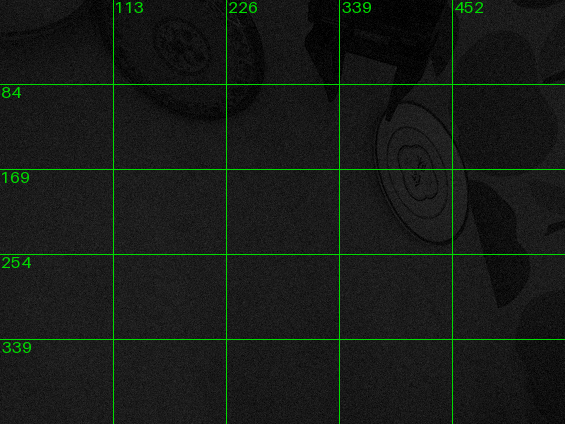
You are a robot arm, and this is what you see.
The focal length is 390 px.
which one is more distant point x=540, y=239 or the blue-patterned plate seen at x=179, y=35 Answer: point x=540, y=239
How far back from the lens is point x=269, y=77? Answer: 16.5 inches
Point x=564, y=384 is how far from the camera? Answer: 19.7 inches
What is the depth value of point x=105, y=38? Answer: 12.5 inches
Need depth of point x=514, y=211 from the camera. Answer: 21.1 inches
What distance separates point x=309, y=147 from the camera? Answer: 16.7 inches
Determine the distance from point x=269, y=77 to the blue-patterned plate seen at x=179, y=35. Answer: 3.8 inches
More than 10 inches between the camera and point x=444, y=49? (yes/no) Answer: yes
